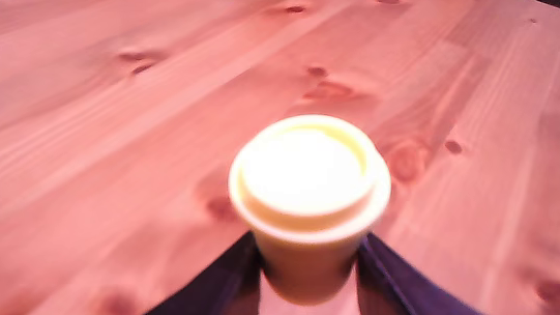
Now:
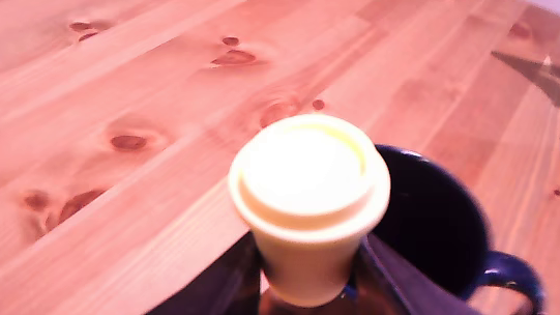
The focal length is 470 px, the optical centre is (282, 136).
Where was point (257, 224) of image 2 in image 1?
moved
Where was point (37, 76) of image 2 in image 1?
[85, 120]
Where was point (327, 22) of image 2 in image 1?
[418, 48]
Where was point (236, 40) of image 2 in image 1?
[323, 71]
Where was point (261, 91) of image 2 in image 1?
[377, 132]
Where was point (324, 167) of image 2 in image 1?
moved
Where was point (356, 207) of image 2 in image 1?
moved
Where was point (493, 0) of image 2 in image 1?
out of view
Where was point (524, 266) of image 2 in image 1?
out of view
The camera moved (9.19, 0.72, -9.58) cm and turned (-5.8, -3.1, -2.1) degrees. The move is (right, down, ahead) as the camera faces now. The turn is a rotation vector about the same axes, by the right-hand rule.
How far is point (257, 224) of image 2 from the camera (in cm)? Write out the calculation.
In image 1: it moved, so can't triangulate
Depth ≈ 9.7 cm
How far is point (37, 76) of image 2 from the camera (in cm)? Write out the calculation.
In image 1: (85, 120)
Lens distortion: small
Without the rotation = (85, 120) rotated by (5.8, 3.1, 2.1) degrees = (114, 66)
Parallax in x = 114 - 37 = 77 px
Pixels from centre = 114 - 282 = -168 px
Depth = (focal length × move right - pixels from centre × move ahead) / parallax = (470 × 9.19 - (-168) × (-9.58)) / 77 = (4319.3 - 1609.44) / 77 = 2709.86 / 77 = 35.2 cm
